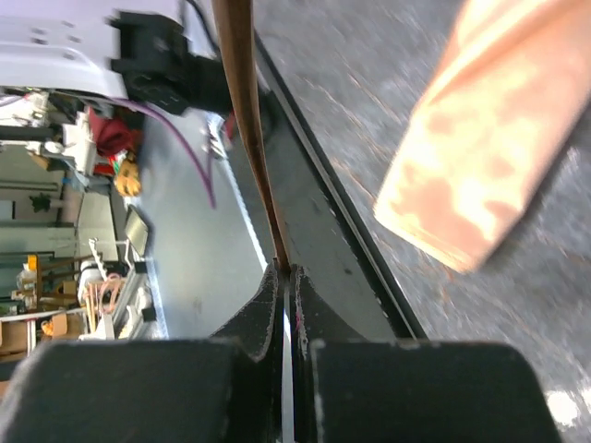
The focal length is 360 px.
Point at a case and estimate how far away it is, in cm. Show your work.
Position in the image: (480, 157)
Edges: (425, 89), (558, 152)
Size in the image = √((558 - 425)² + (152 - 89)²) = 147 px
Actual size ≈ 8.5 cm
Depth = focal length × actual size / size in the image = 360 × 8.5 / 147 = 20.8 cm
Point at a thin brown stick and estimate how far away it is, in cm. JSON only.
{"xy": [243, 111], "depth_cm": 8.4}
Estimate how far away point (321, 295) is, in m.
0.34
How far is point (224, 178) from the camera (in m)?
0.50
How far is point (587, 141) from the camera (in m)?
0.19
